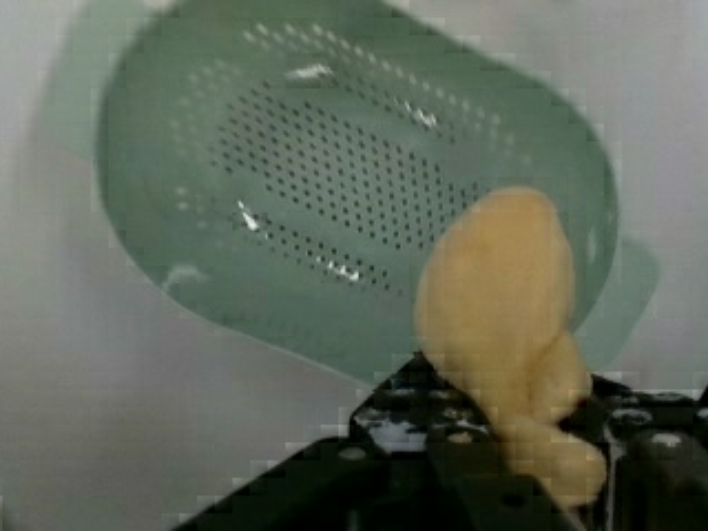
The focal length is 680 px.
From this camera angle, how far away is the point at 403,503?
0.105 m

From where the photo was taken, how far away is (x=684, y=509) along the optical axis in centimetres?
10.7

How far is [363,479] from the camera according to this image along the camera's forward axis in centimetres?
10.3

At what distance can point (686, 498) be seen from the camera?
0.349ft

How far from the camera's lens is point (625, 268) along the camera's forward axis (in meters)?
0.409

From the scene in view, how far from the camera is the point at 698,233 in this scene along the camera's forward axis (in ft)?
1.331

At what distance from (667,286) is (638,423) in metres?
0.316

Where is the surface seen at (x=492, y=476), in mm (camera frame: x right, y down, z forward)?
(19, 29, 94)

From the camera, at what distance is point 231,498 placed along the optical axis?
0.304ft

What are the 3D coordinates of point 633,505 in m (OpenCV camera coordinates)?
(0.051, 0.044, 0.125)

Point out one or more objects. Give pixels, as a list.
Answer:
- strainer (321,167)
- banana (496,308)

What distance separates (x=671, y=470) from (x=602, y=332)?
0.322 metres

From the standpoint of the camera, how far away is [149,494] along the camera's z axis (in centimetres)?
41.0

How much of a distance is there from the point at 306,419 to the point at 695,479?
318 mm
